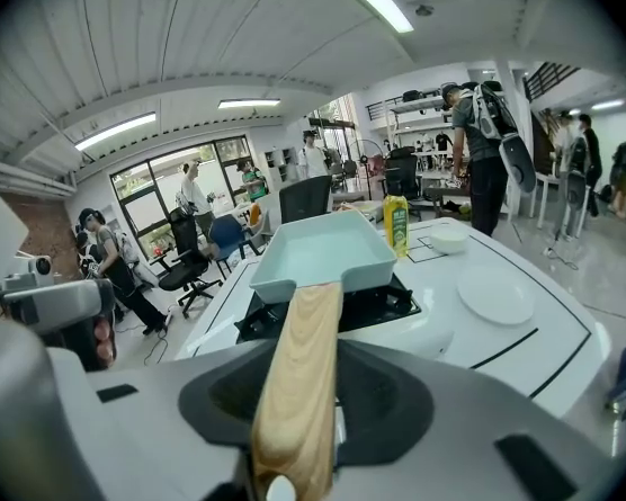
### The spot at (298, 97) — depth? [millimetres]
3005 mm

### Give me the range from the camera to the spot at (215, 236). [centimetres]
202.0 cm

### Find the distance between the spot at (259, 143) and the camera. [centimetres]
396.3 cm

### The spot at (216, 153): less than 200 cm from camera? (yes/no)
No

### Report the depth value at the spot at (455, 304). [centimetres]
23.0 cm

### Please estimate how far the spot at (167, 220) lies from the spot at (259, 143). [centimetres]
302.8 cm

